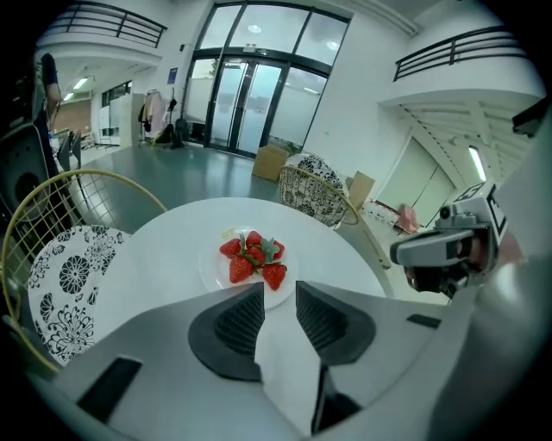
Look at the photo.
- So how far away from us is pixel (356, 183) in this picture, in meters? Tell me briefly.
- In this image, the depth of pixel (356, 183) is roughly 2.673 meters.
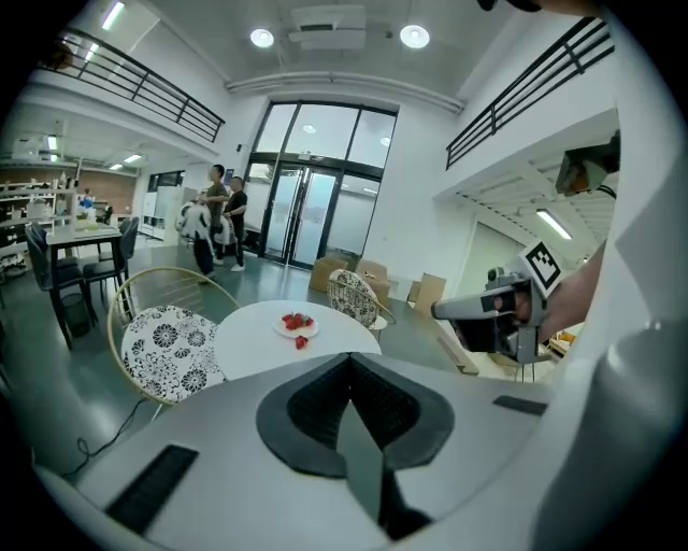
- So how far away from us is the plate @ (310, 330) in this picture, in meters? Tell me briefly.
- In this image, the depth of the plate @ (310, 330) is roughly 0.477 meters.
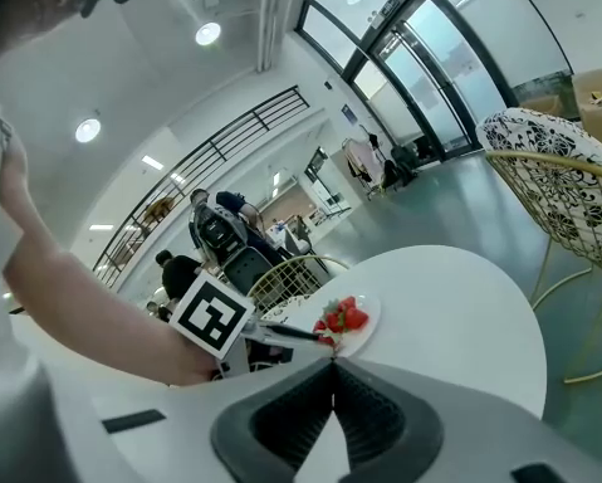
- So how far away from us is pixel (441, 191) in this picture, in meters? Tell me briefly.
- In this image, the depth of pixel (441, 191) is roughly 1.992 meters.
